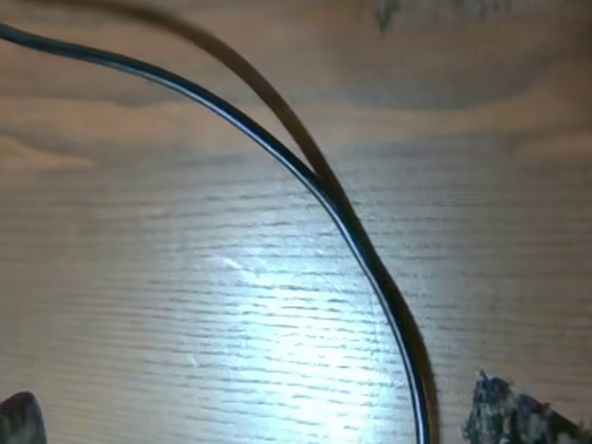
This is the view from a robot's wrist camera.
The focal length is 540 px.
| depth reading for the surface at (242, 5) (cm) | 16.3 |
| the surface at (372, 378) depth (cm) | 19.6 |
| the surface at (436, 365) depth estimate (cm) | 18.8 |
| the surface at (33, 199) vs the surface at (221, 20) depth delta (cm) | 3.7 |
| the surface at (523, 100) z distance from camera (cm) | 15.6 |
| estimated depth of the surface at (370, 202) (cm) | 17.4 |
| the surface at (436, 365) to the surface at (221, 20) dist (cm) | 13.4 |
